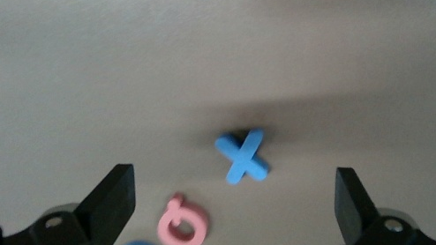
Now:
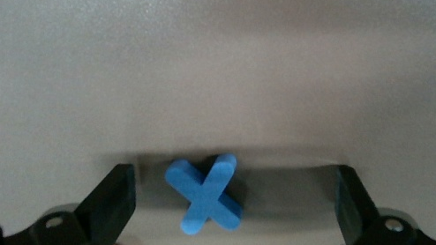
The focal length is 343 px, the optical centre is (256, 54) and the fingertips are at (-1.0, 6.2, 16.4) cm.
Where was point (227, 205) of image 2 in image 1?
[258, 163]
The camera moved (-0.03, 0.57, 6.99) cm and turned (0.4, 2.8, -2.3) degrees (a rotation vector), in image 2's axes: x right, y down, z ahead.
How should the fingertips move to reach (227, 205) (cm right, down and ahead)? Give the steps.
Same point in image 1: (258, 163)
Lens distortion: small
Corrected for the turn = (258, 163) rotated by (-0.4, -2.8, 2.3) degrees = (237, 165)
Parallax in y = 165 − 205 = -40 px
Pixels from centre = 165 − 54 = 111 px
Depth = (focal length × move down − pixels from centre × move ahead) / parallax = (343 × 0.57 − 111 × 6.99) / (-40) = (195.51 − 775.89) / (-40) = -580.38 / (-40) = 14.5 cm
Right of the camera = (x − centre x) × depth / focal length = (227 − 256) × 14.5 / 343 = -1.2 cm
Down from the camera = (y − centre y) × depth / focal length = (205 − 54) × 14.5 / 343 = 6.4 cm
Offset = (right, down, depth) − fingertips = (-1.2, 6.4, 14.5) − (-1.0, 6.2, 16.4) = (-0.2, 0.2, -1.9) cm
If I closed now, would that point be between the fingertips? yes
